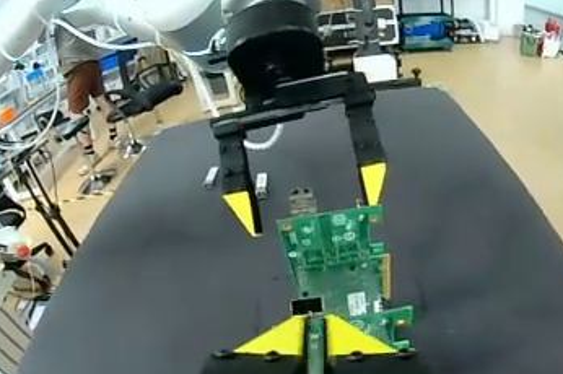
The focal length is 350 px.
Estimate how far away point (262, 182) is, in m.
0.502
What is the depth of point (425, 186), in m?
0.451
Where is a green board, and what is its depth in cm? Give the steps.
Position in the image: (340, 267)
Endpoints: (295, 286), (389, 258)
Span in pixels = √((389 - 295)² + (286 - 258)²) = 98 px
True span ≈ 6.7 cm
Depth = focal length × true span / span in pixels = 350 × 6.7 / 98 = 23.9 cm
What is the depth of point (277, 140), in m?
0.618
